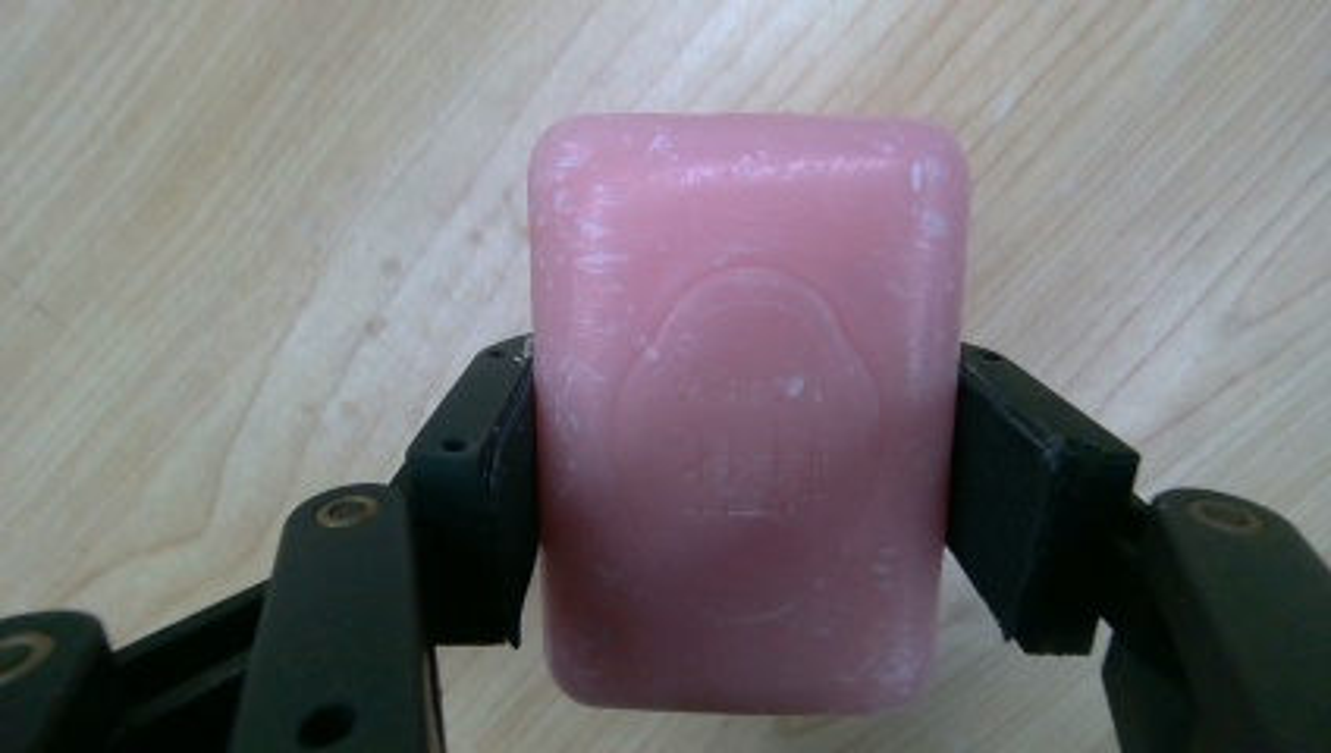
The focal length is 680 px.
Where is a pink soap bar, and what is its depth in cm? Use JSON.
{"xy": [751, 236], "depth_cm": 7.3}
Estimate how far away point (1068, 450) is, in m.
0.07
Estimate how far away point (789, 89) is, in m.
0.12
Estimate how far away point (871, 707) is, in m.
0.09
